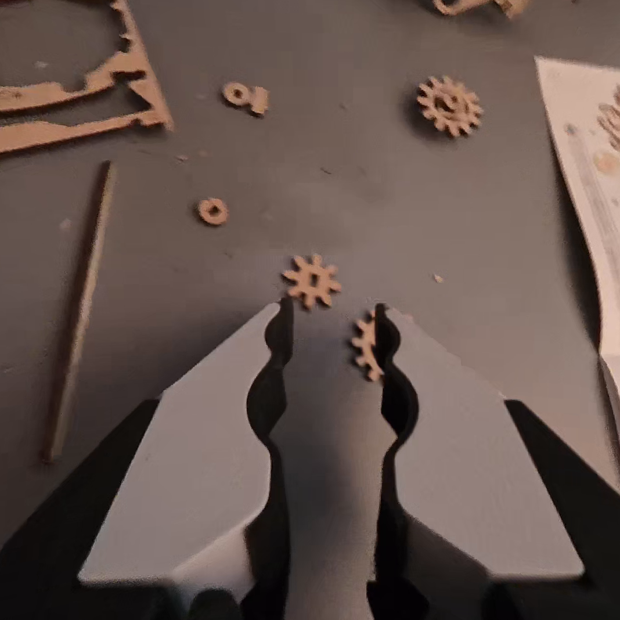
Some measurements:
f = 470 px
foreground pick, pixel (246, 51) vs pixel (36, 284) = pixel (36, 284)
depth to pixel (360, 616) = 139mm
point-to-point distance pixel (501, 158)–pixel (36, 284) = 192mm
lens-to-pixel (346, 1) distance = 226mm
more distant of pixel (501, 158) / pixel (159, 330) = pixel (501, 158)
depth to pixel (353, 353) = 169mm
